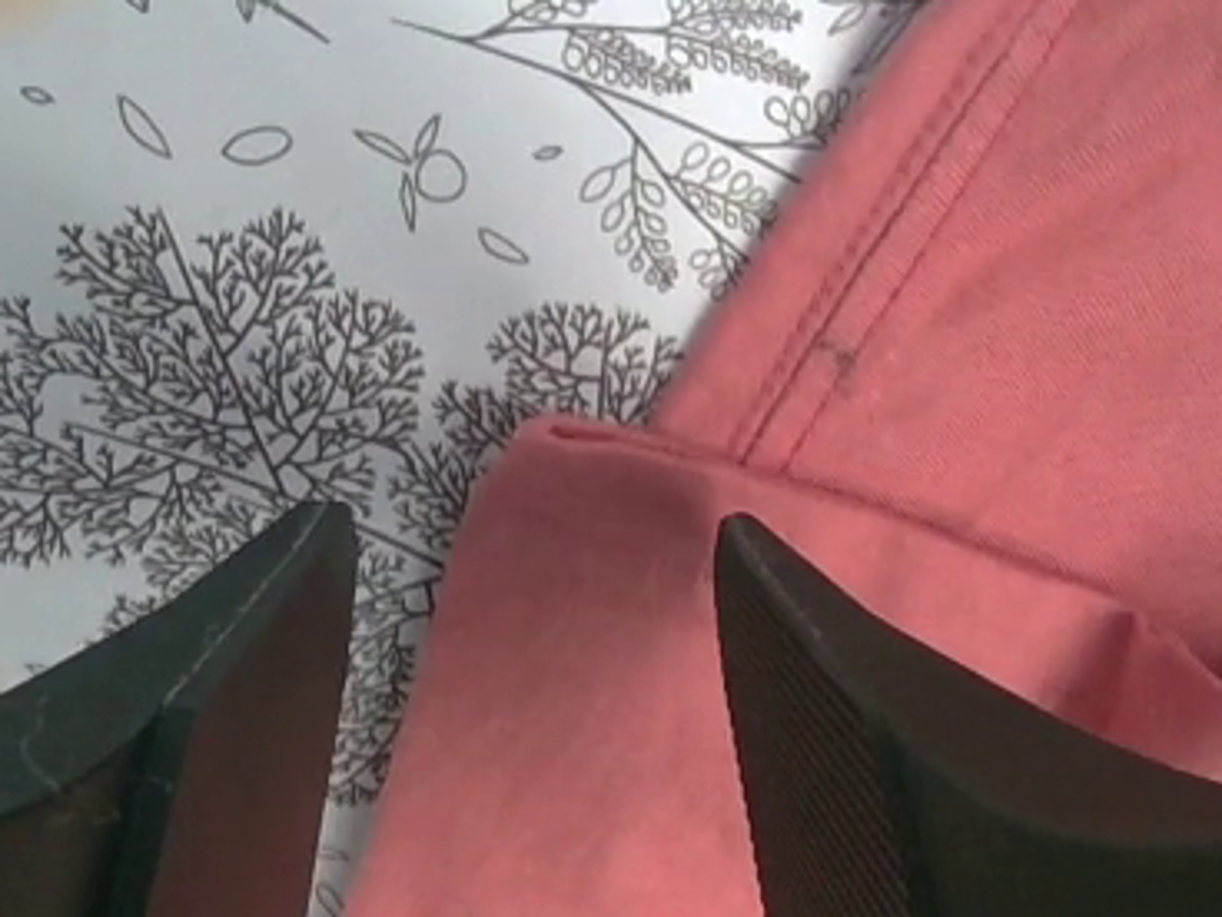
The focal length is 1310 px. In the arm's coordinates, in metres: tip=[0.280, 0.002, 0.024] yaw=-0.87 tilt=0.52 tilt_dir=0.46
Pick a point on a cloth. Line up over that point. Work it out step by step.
Cloth: pixel (1170, 353)
Where the gripper would land: (514, 506)
Gap right in the image ≈ 0.083 m
Gap up in the image ≈ 0.016 m
Image right, in the arm's axes = (cos(yaw), sin(yaw)) = (cos(-0.87), sin(-0.87)) = (0.645, -0.764)
Image up, in the arm's axes = (-sin(yaw), cos(yaw)) = (0.764, 0.645)
Move = gap right × image right + gap up × image up = 0.083 × (0.645, -0.764) + 0.016 × (0.764, 0.645) = (0.066, -0.053) m
New position = tip + move = (0.280, 0.002) + (0.066, -0.053) = (0.346, -0.051) m
Length of the move = √(0.066² + (-0.053)²) = 0.085 m
Already lined up (within 0.02 m)? 0.085 ≥ 0.02, so no
